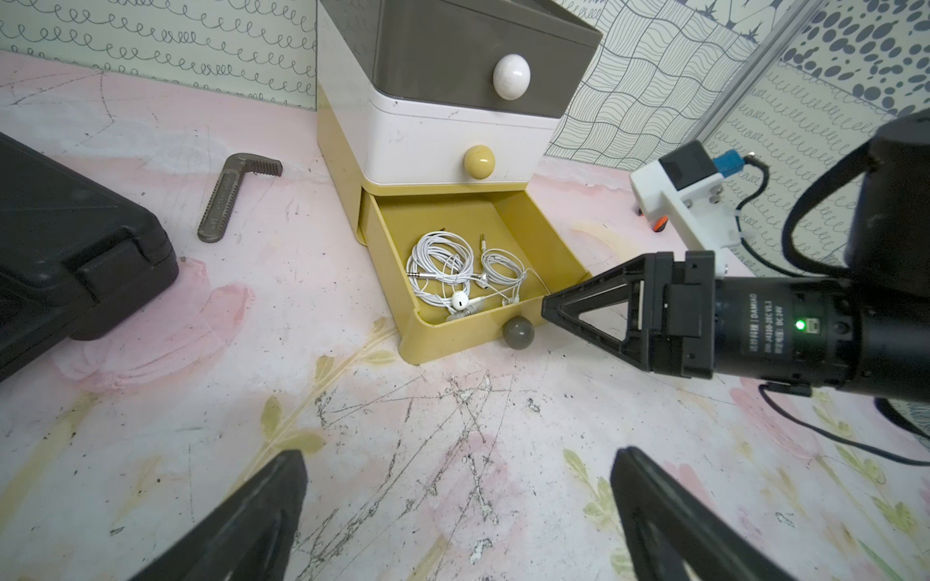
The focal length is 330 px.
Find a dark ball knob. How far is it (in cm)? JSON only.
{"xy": [518, 328], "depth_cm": 28.7}
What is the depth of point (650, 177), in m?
0.230
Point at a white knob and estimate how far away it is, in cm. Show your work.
Position in the image: (511, 71)
Edge pixels: (493, 76), (530, 76)
Span in the image = 530 − 493 = 37 px
Real span ≈ 2.8 cm
Depth = focal length × real span / span in the image = 330 × 2.8 / 37 = 25.0 cm
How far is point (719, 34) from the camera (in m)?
0.597
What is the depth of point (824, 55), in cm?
57.7
